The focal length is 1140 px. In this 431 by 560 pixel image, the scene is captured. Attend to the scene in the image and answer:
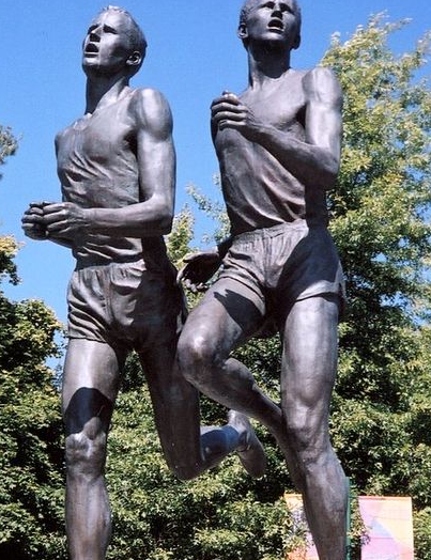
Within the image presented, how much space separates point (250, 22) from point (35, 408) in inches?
811

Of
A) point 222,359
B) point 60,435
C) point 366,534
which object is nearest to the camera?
point 222,359

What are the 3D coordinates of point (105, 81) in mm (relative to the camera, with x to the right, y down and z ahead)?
(-556, -1000, 5762)

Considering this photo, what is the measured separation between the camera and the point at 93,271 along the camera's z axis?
5473mm

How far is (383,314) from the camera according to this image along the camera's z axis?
80.5 feet

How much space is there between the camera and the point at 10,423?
25.0m

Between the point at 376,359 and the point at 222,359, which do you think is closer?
the point at 222,359

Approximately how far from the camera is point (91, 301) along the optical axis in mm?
5416

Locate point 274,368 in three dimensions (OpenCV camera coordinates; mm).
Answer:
(1207, 1811, 23371)

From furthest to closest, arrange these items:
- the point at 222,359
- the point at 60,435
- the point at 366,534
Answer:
the point at 60,435, the point at 366,534, the point at 222,359

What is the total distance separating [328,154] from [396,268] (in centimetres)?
1969

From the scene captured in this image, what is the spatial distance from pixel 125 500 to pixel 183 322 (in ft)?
58.9

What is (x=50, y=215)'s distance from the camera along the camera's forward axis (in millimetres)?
4942

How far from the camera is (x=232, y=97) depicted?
4.92m

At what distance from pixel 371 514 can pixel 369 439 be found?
1933mm

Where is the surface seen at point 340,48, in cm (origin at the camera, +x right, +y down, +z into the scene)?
(291, -539, 2665)

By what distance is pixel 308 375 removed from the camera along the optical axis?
4.99m

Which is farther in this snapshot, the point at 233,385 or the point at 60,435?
the point at 60,435

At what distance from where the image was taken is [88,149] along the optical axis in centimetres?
552

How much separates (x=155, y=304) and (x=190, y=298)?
17.8 m

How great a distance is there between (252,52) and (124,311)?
4.84 feet

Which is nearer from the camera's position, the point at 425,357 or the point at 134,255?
the point at 134,255

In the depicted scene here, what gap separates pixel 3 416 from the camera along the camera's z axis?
2511 cm
